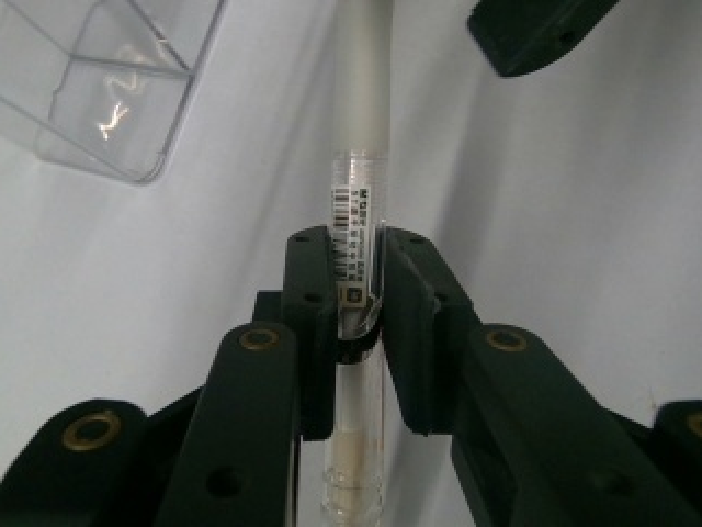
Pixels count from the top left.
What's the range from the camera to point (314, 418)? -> 7.7 cm
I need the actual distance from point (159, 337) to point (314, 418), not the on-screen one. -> 9.8 cm
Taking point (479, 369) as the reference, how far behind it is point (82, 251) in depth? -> 10.0 cm
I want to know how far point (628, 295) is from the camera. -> 13.7 cm
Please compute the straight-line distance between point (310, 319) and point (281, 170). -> 9.6 cm
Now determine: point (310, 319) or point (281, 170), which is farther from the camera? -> Point (281, 170)
